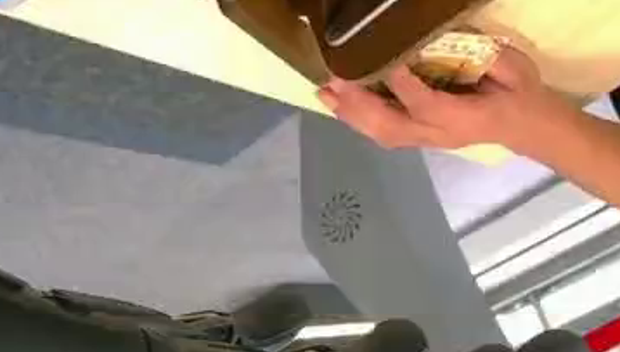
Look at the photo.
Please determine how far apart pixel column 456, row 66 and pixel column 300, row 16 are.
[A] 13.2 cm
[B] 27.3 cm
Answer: B
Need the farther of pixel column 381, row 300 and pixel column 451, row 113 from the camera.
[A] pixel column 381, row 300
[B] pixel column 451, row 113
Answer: A
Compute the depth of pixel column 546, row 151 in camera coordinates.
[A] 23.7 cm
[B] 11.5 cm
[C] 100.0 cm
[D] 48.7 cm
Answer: D
